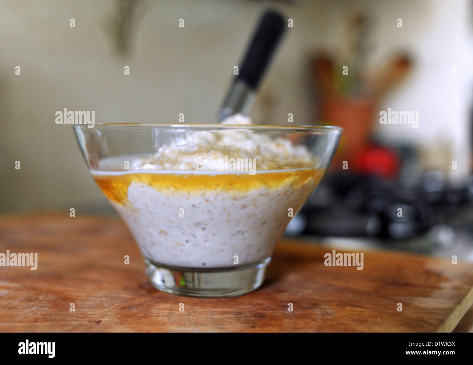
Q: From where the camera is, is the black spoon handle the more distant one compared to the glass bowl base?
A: yes
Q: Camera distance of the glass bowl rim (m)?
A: 0.305
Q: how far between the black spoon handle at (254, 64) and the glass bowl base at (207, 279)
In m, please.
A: 0.129
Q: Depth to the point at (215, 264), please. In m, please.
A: 0.330
